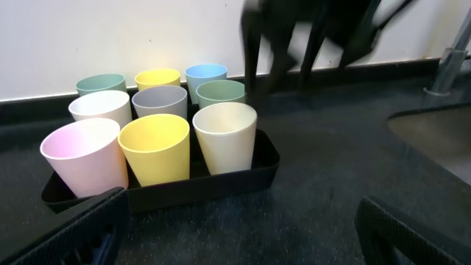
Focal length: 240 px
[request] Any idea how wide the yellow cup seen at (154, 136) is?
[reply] around 6.2 cm
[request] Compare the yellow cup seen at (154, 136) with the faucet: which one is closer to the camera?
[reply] the yellow cup
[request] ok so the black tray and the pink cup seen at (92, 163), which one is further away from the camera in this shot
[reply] the black tray
